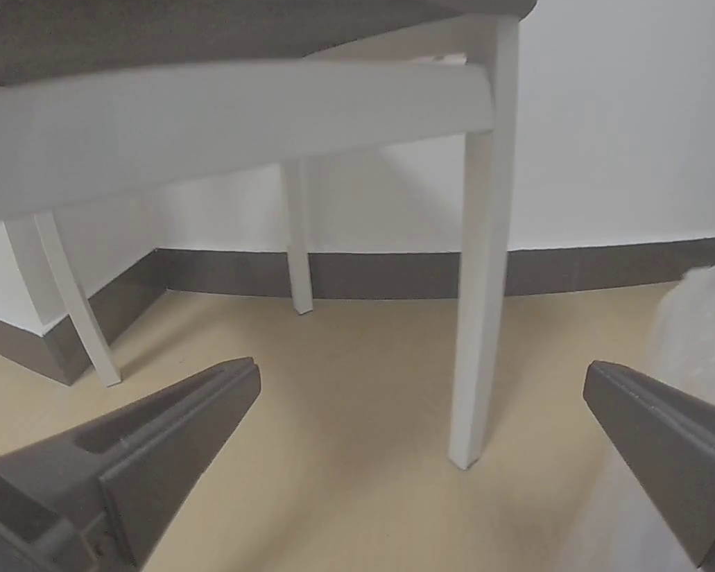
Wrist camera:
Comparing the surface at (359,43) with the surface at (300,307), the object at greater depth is the surface at (300,307).
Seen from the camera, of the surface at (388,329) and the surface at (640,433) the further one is the surface at (388,329).
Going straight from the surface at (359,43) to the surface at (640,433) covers 32cm.
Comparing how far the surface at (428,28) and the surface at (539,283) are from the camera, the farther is the surface at (539,283).
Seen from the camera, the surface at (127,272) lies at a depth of 61cm.
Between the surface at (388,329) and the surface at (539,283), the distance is 29cm.
